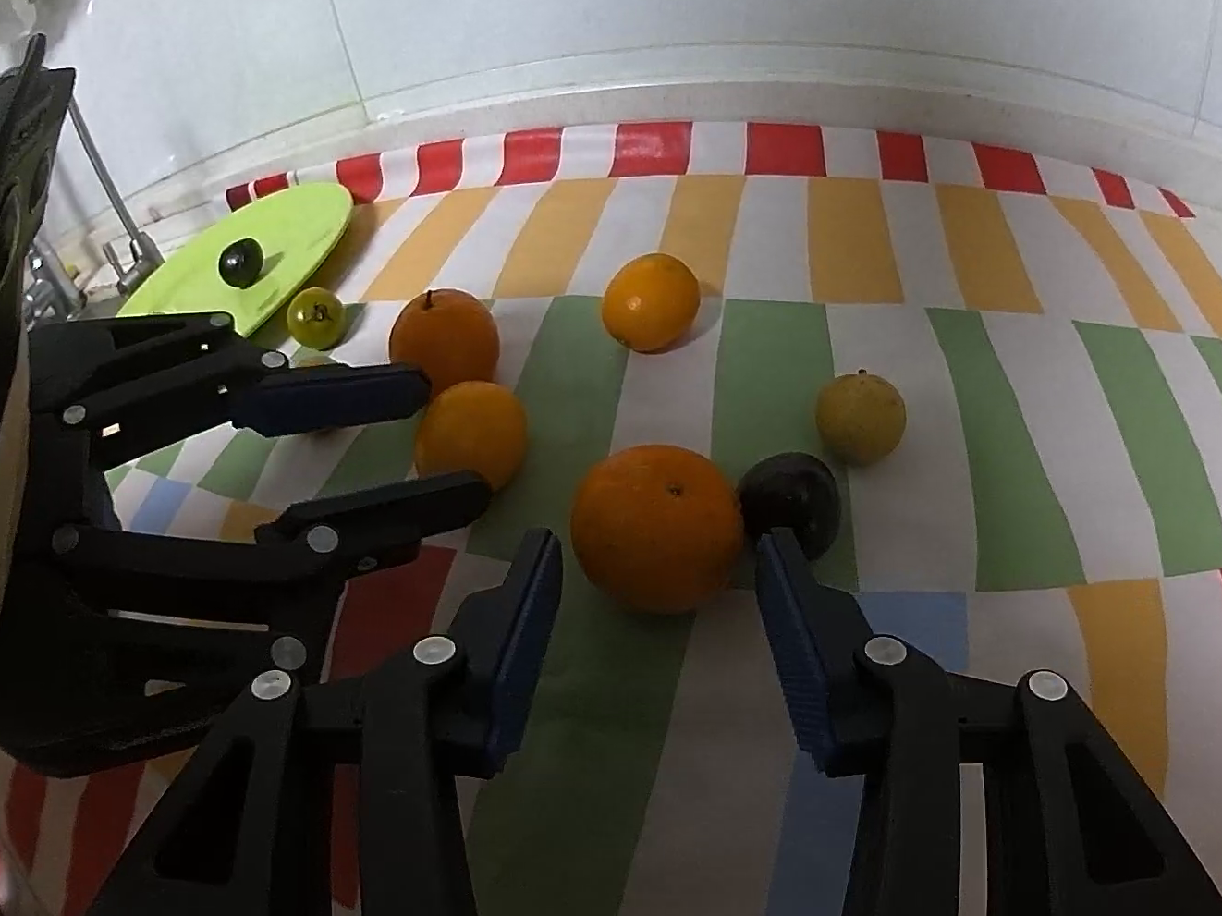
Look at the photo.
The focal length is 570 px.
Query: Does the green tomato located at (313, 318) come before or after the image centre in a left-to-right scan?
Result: before
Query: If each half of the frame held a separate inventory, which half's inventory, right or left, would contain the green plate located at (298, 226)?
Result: left
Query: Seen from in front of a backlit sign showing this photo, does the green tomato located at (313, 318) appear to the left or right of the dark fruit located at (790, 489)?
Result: left
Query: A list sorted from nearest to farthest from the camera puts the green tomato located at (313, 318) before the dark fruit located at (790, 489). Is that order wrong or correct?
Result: wrong
